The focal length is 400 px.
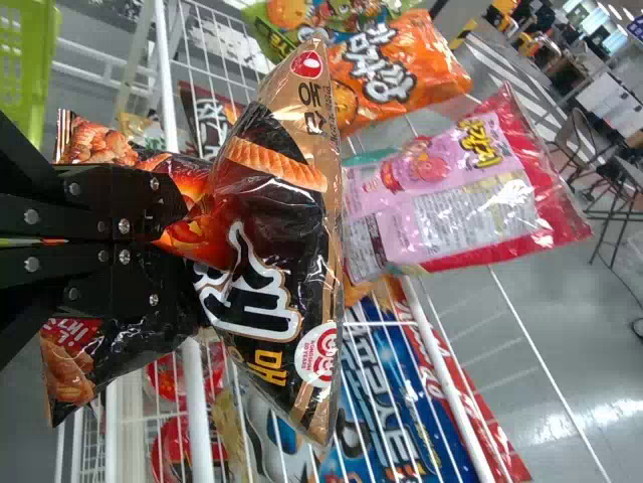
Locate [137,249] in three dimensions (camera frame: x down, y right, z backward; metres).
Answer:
(0.004, -0.067, -0.141)

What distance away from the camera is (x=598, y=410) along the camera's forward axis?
2.409m

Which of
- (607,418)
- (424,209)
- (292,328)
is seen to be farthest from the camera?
(607,418)

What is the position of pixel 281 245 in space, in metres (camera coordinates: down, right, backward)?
(0.002, -0.016, -0.140)

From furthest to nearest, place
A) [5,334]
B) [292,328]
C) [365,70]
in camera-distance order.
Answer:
[365,70]
[292,328]
[5,334]

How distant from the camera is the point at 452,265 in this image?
1.146ft

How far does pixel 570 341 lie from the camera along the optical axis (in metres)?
2.683

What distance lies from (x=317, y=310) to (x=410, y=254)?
0.731 feet

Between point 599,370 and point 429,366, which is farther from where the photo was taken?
point 599,370

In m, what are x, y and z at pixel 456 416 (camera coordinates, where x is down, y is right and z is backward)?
(0.170, 0.125, -0.378)

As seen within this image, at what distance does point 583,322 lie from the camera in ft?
9.550

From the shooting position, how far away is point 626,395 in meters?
2.629

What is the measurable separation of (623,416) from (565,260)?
4.196 ft

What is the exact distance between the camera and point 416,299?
439 mm

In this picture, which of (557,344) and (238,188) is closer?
(238,188)

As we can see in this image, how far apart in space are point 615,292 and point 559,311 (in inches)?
40.53

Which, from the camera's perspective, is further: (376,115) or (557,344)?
(557,344)

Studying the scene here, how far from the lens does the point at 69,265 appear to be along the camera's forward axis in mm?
111

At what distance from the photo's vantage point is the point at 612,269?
3.639 meters

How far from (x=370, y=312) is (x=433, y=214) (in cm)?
13.3

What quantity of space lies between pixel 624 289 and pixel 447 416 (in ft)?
13.325

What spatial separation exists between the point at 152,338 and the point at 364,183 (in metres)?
0.270

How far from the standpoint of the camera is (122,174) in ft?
0.426
